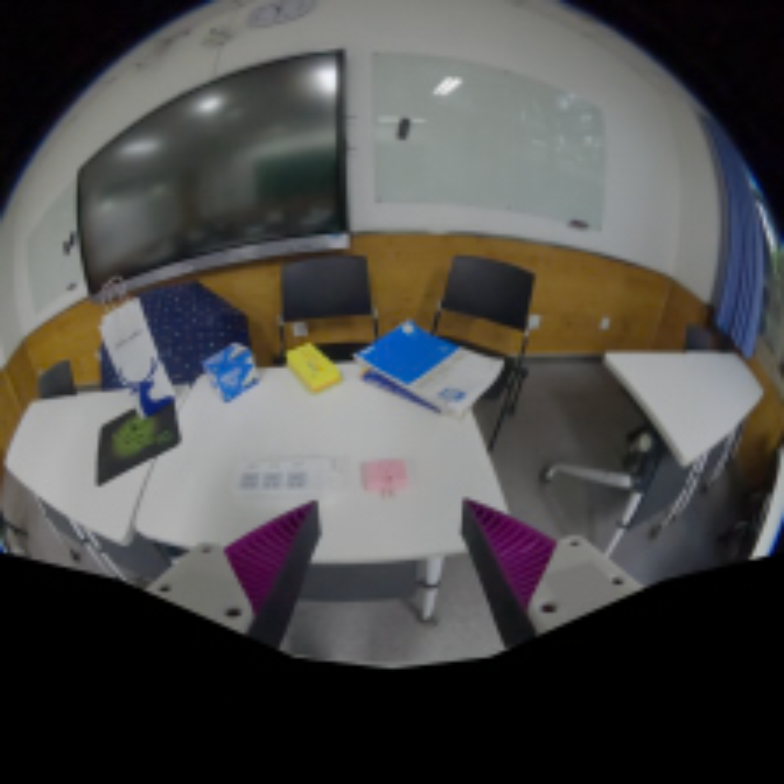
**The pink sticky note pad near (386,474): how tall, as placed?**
2.5 cm

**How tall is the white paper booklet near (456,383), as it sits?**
3.7 cm

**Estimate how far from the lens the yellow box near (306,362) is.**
72.9 cm

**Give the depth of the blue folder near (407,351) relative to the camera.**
77.9 cm

